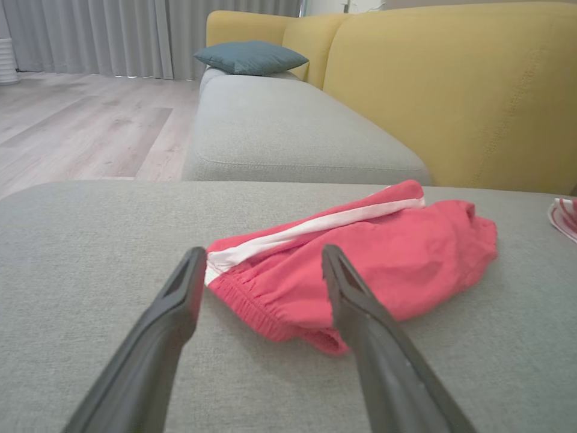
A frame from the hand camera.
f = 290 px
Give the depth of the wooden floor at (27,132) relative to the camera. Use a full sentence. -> The wooden floor at (27,132) is at a depth of 145.2 cm.
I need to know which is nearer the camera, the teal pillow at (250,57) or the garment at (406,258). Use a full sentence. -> Looking at the teal pillow at (250,57) and the garment at (406,258), the camera sits closer to the garment.
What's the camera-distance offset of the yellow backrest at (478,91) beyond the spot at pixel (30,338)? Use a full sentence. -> Depth-wise, the yellow backrest at (478,91) exceeds the spot at pixel (30,338) by 46.3 cm.
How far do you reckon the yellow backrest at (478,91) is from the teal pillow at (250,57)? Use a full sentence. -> Between the yellow backrest at (478,91) and the teal pillow at (250,57), the distance is 119.6 cm.
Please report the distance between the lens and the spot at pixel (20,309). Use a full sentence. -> The estimated depth of the spot at pixel (20,309) from the camera is 19.2 cm.
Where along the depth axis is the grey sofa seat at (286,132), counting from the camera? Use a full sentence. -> The camera sees the grey sofa seat at (286,132) at a depth of 68.6 cm.
